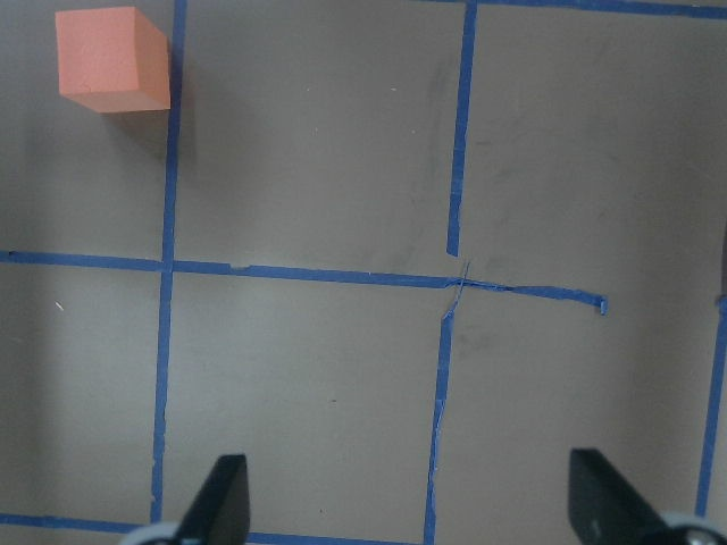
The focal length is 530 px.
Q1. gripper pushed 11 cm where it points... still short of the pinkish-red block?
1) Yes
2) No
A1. 1

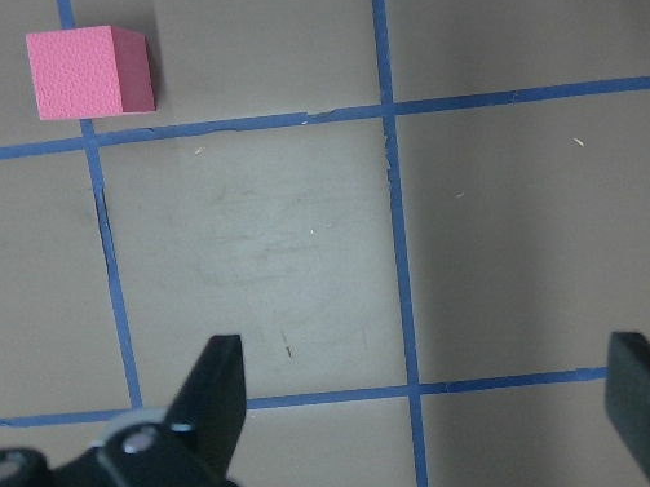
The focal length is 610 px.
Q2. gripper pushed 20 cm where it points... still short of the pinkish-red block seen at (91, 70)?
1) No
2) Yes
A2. 2

